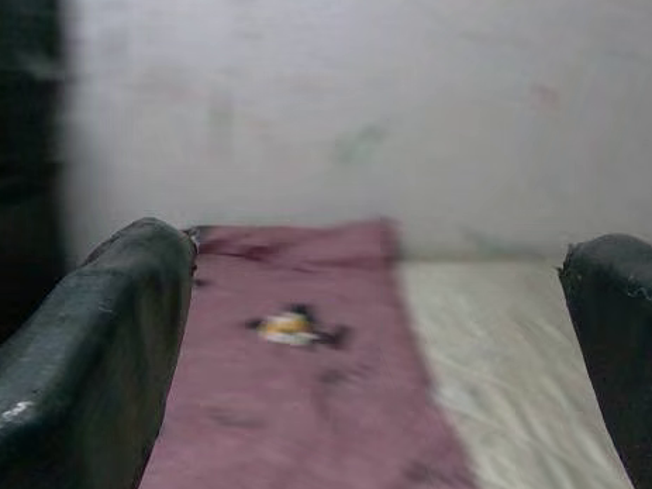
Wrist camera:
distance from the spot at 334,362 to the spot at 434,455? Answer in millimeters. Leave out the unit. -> 253
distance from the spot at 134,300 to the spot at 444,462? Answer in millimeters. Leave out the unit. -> 704
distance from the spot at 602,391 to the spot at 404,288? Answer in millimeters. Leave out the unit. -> 1153
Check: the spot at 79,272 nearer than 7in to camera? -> yes
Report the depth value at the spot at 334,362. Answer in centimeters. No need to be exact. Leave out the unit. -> 92
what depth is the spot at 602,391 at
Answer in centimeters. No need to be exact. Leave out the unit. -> 9
